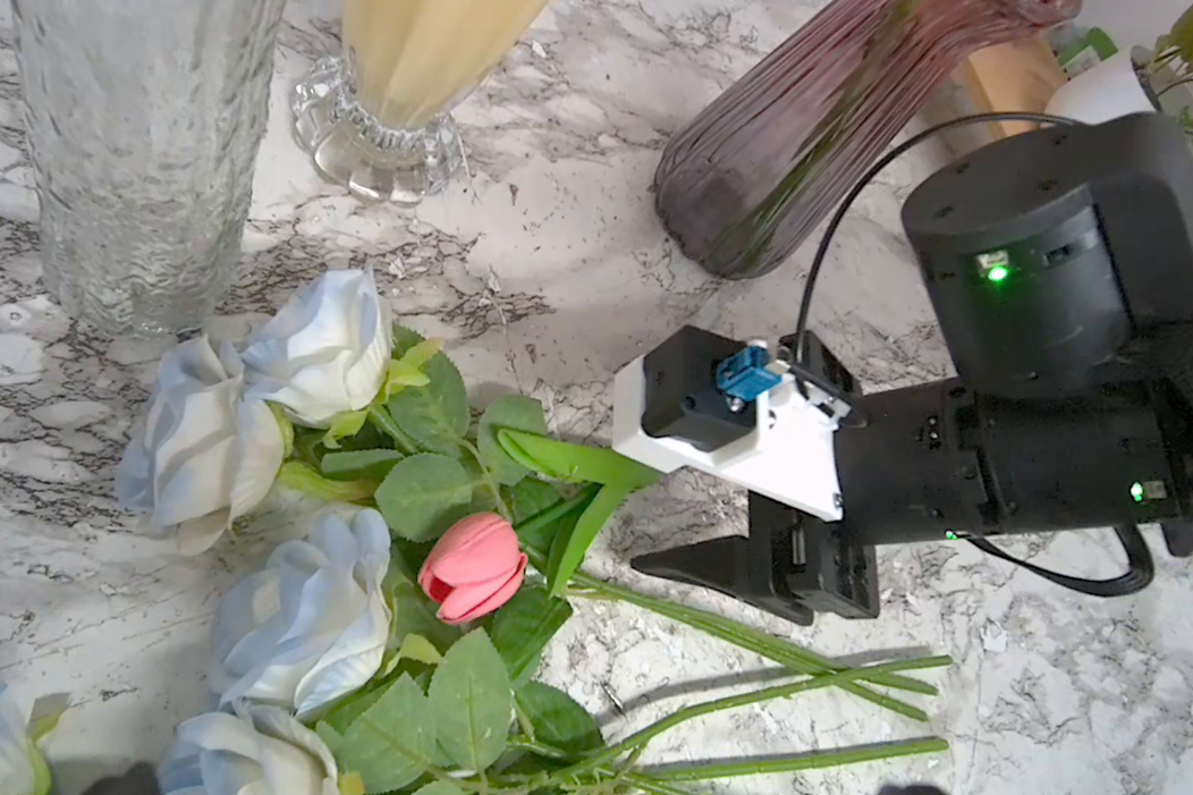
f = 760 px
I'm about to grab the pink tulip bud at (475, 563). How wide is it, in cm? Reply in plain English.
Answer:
The physical width of the pink tulip bud at (475, 563) comes out to 3.9 cm.
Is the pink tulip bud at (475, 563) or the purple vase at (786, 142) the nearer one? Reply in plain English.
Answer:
Between the pink tulip bud at (475, 563) and the purple vase at (786, 142), the lens is nearest to the pink tulip bud.
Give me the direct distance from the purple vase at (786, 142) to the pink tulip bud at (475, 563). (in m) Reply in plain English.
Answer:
The distance of the purple vase at (786, 142) from the pink tulip bud at (475, 563) is about 0.262 m.
